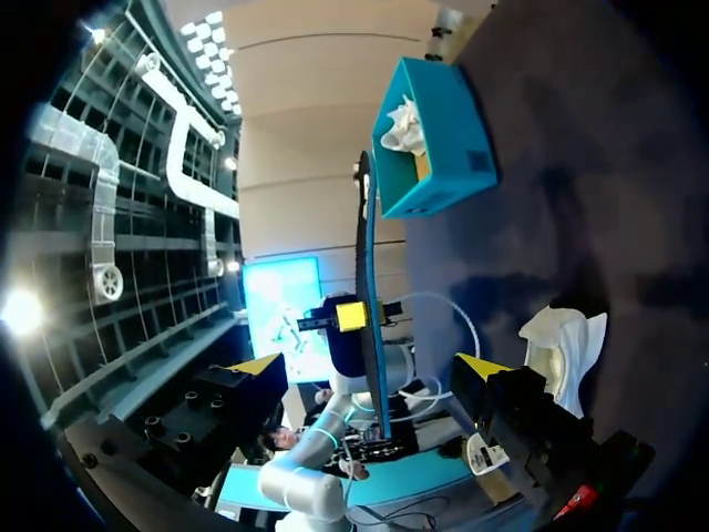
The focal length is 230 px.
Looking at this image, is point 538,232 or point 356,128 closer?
point 538,232

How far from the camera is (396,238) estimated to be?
2137 mm

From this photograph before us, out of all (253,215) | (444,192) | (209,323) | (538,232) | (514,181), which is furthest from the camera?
(209,323)

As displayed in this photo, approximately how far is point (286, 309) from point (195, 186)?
3.699 m

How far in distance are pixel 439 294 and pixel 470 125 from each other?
48.4 centimetres

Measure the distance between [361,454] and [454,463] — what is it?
1.611 meters

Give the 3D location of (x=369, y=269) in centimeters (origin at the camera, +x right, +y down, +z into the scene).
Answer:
(-0.1, -0.2, 18.3)

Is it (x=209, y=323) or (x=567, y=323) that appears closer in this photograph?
(x=567, y=323)

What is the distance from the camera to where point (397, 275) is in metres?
2.159

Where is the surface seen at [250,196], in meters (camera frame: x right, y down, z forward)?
(-1.076, -0.682, 1.828)

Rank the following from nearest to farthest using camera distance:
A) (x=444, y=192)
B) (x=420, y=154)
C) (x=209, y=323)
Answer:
(x=444, y=192) < (x=420, y=154) < (x=209, y=323)

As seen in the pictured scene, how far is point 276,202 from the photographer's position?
6.170 feet

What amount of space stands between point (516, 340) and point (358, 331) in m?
0.296

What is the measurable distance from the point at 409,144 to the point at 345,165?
1557 mm

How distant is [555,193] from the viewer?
0.238 metres

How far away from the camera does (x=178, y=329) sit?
3751 mm

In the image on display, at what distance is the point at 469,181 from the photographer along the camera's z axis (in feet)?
1.160

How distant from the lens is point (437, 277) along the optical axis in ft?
2.274

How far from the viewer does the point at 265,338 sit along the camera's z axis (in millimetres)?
1735

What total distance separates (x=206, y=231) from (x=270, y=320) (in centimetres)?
411.8

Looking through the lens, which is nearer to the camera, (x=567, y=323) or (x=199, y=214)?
(x=567, y=323)

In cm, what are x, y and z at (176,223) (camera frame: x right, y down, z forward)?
(-411.7, -104.5, 360.9)

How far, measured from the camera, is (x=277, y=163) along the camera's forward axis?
1830 millimetres
